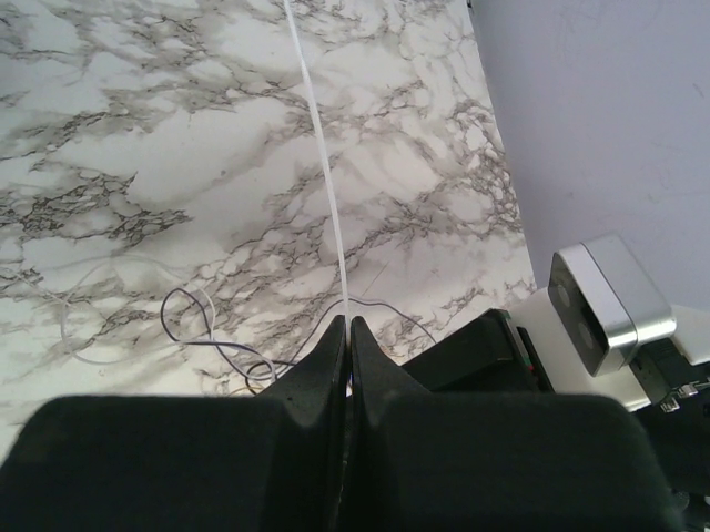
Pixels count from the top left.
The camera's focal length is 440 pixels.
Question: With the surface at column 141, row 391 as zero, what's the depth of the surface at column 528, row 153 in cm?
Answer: 44.3 centimeters.

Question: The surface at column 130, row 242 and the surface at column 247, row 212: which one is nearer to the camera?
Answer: The surface at column 130, row 242.

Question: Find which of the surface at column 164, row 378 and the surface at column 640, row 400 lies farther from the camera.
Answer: The surface at column 164, row 378.

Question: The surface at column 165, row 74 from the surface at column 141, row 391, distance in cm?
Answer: 27.6 centimeters.

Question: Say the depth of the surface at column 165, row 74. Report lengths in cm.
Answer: 38.8 centimeters.

